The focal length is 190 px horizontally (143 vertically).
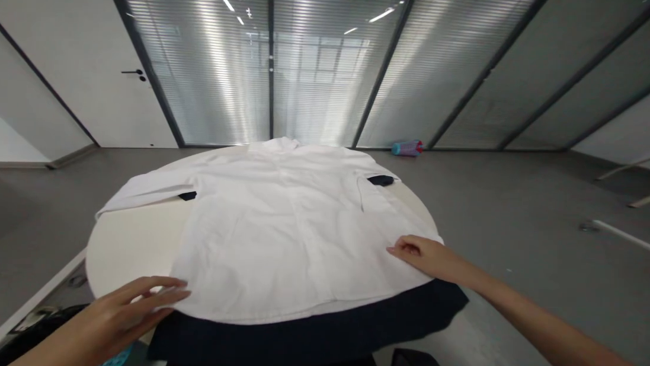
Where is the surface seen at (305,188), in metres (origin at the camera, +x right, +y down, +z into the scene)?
(-0.054, 0.020, 0.496)

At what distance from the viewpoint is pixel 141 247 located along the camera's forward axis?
0.970ft

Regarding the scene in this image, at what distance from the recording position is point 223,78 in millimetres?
2827

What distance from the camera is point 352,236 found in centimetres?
39.2

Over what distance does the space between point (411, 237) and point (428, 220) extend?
0.15 m

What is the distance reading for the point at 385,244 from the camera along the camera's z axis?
1.284 feet

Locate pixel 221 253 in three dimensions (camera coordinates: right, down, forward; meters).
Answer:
(-0.183, 0.167, 0.310)

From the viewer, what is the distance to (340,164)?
639 mm

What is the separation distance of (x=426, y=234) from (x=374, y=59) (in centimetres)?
223.2

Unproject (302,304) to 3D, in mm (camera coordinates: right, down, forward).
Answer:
(-34, 227, 272)

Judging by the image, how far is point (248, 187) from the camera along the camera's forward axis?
1.490 feet

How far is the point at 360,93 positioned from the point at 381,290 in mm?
2365

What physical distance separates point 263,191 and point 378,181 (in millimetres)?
352

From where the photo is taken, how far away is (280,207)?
43.1 centimetres

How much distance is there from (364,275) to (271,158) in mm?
474

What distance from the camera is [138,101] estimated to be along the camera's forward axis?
58.88 inches

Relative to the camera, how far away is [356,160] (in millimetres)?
686
